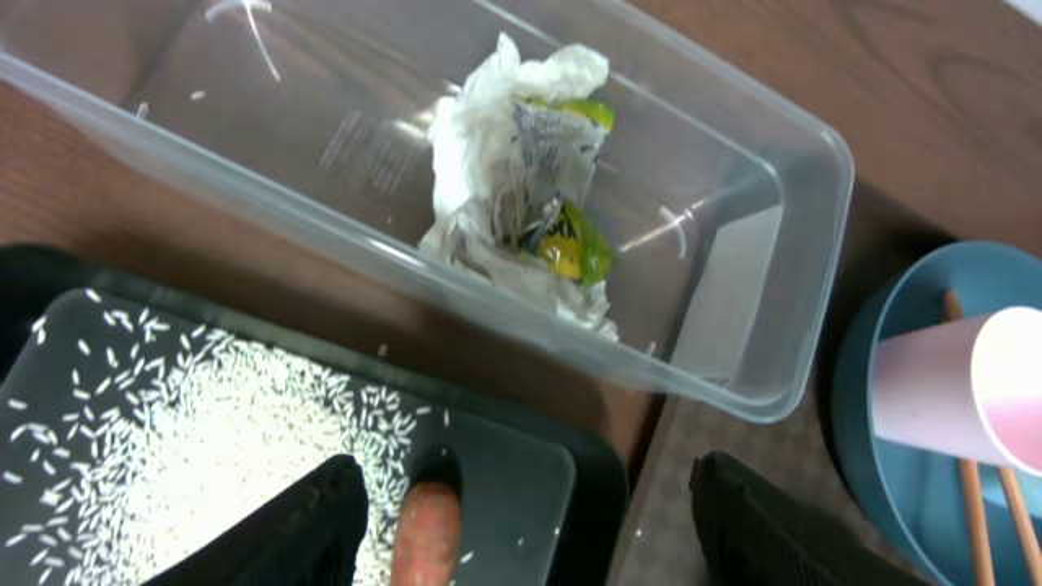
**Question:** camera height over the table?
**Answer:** approx. 26.4 cm

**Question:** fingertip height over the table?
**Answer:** approx. 16.7 cm

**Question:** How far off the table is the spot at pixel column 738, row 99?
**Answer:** approx. 8.8 cm

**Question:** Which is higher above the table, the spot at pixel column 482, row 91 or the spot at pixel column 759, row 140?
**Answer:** the spot at pixel column 759, row 140

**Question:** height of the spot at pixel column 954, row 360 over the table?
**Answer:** approx. 7.9 cm

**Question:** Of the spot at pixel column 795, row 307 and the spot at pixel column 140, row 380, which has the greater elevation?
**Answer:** the spot at pixel column 795, row 307

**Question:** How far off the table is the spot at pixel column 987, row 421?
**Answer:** approx. 8.5 cm

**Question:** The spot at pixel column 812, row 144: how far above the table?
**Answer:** approx. 9.1 cm

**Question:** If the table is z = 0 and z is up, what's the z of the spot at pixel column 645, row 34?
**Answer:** approx. 9.3 cm

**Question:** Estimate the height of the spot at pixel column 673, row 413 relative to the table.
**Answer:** approx. 0.0 cm

